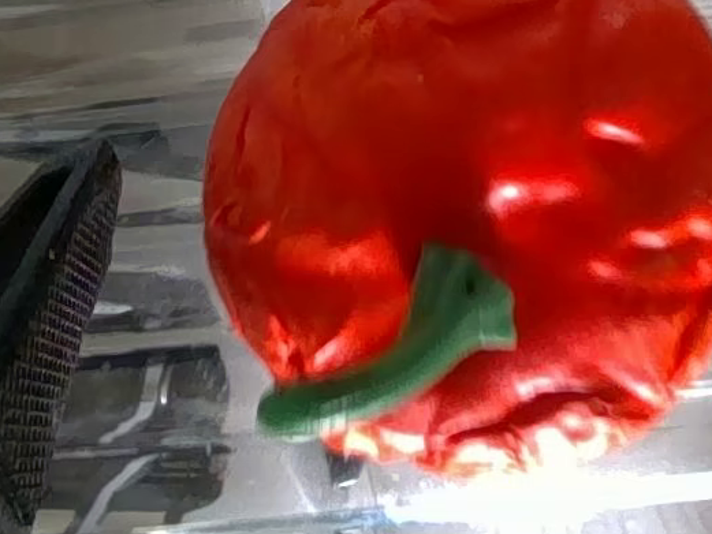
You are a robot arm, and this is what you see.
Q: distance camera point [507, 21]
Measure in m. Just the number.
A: 0.095
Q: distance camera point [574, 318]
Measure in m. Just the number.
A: 0.100
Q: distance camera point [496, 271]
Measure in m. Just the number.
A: 0.097
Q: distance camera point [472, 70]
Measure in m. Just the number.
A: 0.094
